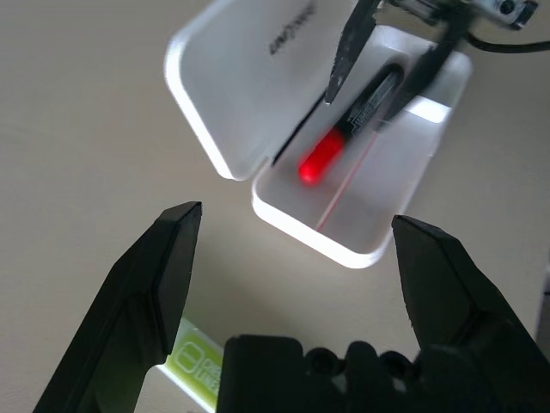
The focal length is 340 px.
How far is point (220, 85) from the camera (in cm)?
16.8
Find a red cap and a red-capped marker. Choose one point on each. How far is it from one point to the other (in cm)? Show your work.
Red cap: pixel (312, 168), depth ≈ 20.9 cm
Red-capped marker: pixel (327, 151), depth ≈ 21.4 cm
Gap across the image ≈ 1.5 cm
Depth gap = 21.4 − 20.9 = 0.5 cm
Straight-line distance = √(gap across the image² + depth gap²) = √(1.5² + 0.5²) = 1.6 cm
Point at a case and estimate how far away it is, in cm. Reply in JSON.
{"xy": [247, 66], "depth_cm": 18.2}
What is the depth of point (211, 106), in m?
0.17
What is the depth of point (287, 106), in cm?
21.8
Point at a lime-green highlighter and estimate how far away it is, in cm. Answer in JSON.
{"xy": [193, 363], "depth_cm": 15.7}
